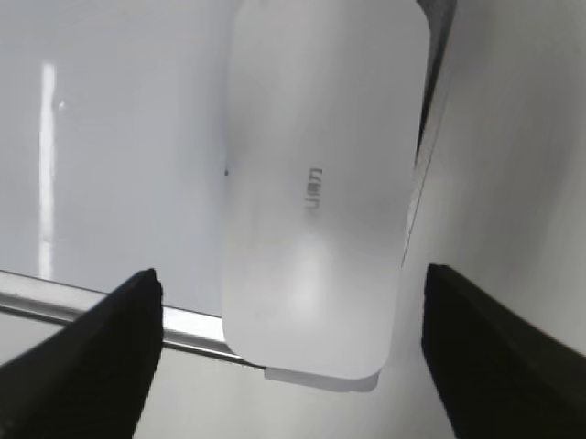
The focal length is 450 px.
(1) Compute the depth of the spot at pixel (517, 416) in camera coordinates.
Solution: 7.6 cm
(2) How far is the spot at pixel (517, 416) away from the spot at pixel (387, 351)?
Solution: 8.8 cm
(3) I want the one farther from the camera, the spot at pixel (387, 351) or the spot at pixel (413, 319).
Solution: the spot at pixel (413, 319)
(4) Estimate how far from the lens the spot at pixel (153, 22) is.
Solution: 17.7 cm
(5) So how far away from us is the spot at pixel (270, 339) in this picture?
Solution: 16.5 cm
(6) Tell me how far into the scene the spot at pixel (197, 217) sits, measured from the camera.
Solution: 19.4 cm
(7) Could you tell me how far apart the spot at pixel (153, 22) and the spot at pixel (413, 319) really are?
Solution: 16.7 cm
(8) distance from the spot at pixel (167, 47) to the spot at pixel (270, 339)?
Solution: 12.0 cm
